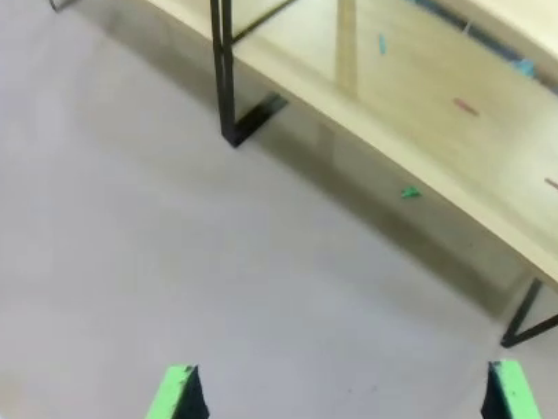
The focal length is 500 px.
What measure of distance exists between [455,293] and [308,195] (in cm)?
20.0

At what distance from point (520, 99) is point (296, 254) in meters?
0.287

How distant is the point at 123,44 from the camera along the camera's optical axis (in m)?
0.673

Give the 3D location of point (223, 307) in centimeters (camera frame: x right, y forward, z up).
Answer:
(-5.9, 50.7, -10.0)

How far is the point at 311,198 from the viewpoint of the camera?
56.9 centimetres

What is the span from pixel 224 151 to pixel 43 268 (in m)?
0.251

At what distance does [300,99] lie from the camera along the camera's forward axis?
1.437ft

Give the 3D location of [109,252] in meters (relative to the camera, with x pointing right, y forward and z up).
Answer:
(-0.188, 0.528, -0.045)

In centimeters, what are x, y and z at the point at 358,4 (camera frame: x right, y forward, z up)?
(8.0, 50.0, 22.0)

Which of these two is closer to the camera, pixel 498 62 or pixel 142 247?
pixel 498 62

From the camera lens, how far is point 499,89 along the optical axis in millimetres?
456

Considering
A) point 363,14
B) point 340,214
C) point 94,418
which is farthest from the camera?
point 340,214

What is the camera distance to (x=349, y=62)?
1.505 feet

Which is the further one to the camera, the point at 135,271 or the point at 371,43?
the point at 135,271

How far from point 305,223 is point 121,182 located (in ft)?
0.724

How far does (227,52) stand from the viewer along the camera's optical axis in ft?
1.500

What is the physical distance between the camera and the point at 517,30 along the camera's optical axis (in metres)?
0.240

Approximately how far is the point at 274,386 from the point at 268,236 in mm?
162

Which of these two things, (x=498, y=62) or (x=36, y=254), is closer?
(x=498, y=62)

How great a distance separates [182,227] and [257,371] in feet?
0.583

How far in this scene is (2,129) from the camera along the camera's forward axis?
599 mm

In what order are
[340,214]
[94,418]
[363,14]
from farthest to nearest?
1. [340,214]
2. [363,14]
3. [94,418]

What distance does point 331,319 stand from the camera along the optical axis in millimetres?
505
